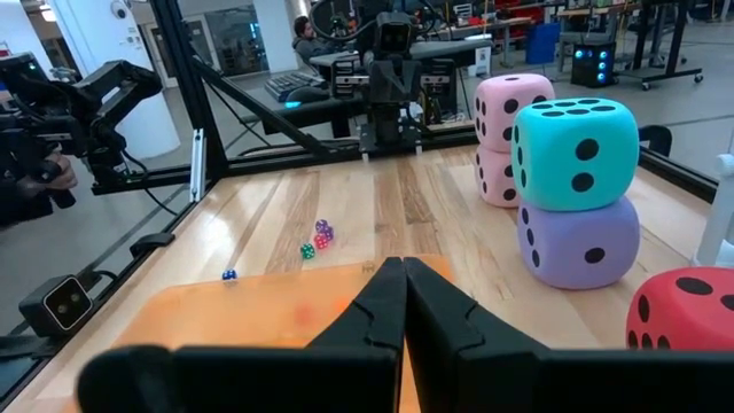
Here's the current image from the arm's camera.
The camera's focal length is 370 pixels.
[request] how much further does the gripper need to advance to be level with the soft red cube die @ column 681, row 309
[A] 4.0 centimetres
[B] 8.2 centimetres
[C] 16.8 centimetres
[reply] B
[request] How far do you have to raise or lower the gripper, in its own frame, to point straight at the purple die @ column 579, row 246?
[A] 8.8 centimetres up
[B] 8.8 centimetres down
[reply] B
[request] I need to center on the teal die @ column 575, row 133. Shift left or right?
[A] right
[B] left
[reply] A
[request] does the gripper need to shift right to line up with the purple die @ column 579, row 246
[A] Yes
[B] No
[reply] A
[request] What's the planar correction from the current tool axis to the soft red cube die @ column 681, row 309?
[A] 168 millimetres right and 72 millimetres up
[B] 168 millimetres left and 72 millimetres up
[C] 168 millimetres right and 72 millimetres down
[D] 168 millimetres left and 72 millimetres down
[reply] C
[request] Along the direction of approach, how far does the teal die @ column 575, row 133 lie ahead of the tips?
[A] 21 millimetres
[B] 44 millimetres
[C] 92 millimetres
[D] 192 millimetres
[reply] D
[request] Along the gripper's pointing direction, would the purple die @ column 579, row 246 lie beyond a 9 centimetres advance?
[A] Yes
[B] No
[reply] A
